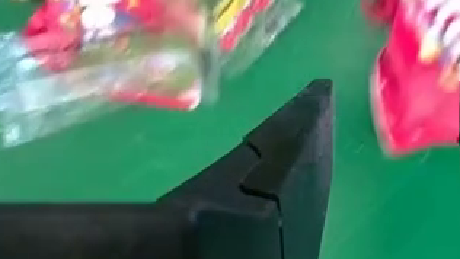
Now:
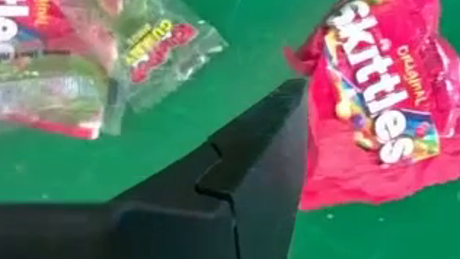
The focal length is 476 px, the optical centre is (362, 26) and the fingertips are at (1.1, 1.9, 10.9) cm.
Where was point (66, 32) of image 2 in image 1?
[156, 12]
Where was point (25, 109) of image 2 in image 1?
[133, 86]
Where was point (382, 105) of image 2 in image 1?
out of view
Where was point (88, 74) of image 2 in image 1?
[181, 49]
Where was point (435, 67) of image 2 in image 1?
out of view
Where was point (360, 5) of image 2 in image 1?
out of view
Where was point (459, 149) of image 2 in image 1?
out of view
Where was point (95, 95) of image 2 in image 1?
[191, 67]
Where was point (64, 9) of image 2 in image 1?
out of view
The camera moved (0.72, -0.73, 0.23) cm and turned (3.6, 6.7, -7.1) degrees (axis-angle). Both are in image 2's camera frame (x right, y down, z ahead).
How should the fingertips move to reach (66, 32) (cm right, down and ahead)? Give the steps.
Same point in image 1: (156, 12)
Lens distortion: small, but the parallax is too slight for a reliable depth
Depth ≈ 16.4 cm
Right of the camera = (x - centre x) * depth / focal length = (66 - 362) * 16.4 / 476 = -10.2 cm
Down from the camera = (y - centre y) * depth / focal length = (32 - 26) * 16.4 / 476 = 0.2 cm
From the fingertips = (right, down, depth) - fingertips = (-10.2, 0.2, 16.4) - (1.1, 1.9, 10.9) = (-11.3, -1.7, 5.5) cm
Between the fingers? no
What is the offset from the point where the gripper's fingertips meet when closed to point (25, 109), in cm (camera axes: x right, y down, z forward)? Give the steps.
Same point in image 1: (133, 86)
Lens distortion: small, but the parallax is too slight for a reliable depth
Depth ≈ 15.3 cm
Right of the camera ≈ -11.0 cm
Down from the camera ≈ 2.7 cm
From the fingertips = (right, down, depth) - fingertips = (-11.0, 2.7, 15.3) - (1.1, 1.9, 10.9) = (-12.1, 0.8, 4.4) cm
Between the fingers? no
